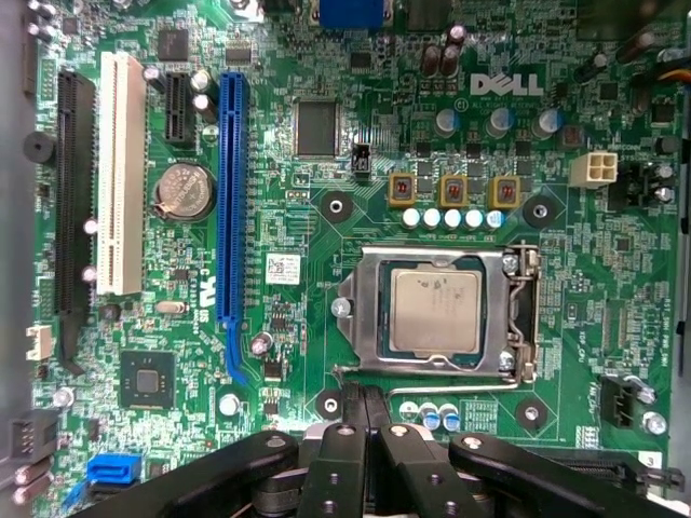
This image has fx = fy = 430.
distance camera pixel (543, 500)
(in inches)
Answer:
Around 3.4 inches.
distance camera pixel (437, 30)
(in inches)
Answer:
Around 6.2 inches.
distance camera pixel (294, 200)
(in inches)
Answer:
Around 6.4 inches.
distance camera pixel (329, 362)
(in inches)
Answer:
Around 6.4 inches.
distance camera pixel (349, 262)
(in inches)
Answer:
Around 6.4 inches.
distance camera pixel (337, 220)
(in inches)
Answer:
Around 6.4 inches.
